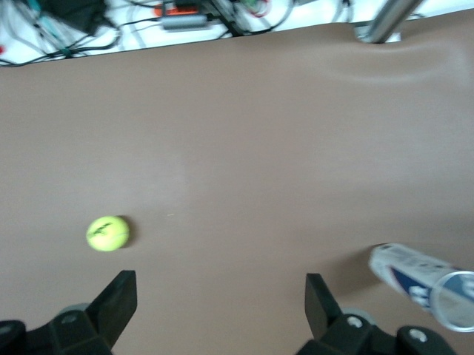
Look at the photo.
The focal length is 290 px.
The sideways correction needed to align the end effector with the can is 27 cm right.
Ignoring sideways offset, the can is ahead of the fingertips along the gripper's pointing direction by 20 cm.
